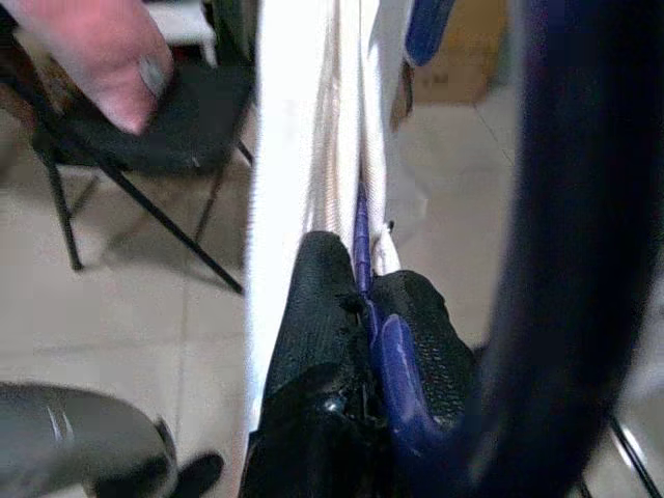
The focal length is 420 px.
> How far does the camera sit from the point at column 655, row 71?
about 5.0 cm
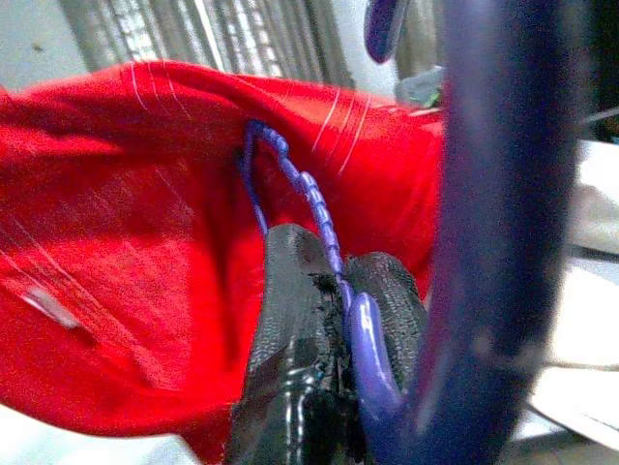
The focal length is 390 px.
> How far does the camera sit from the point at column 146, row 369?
about 22.3 cm
